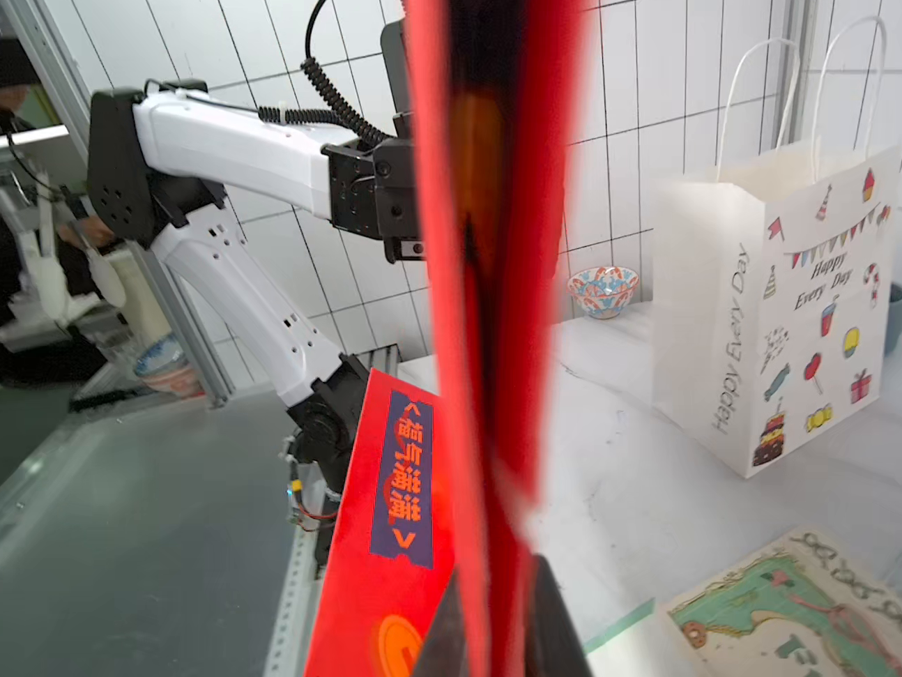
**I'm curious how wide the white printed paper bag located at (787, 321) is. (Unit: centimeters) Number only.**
24.2

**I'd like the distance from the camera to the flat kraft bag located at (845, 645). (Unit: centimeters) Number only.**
33.8

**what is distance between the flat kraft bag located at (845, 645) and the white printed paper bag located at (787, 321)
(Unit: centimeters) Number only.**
23.6

